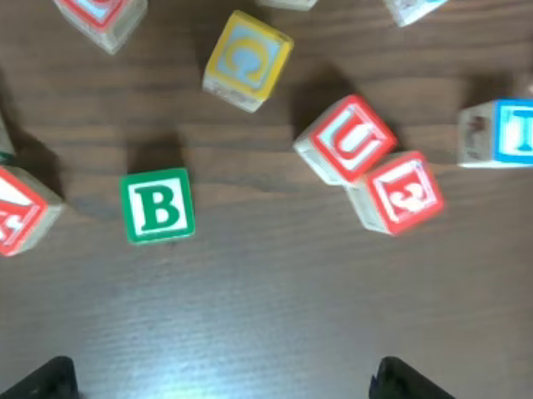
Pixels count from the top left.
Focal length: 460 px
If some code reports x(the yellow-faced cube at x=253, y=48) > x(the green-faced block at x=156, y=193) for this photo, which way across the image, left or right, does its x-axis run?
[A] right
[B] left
A
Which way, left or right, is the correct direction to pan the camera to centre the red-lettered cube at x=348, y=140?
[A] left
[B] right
B
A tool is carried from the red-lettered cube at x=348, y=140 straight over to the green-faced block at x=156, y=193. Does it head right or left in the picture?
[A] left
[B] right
A
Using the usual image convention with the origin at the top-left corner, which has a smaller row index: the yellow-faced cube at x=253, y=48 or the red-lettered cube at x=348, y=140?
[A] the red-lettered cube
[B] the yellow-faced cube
B
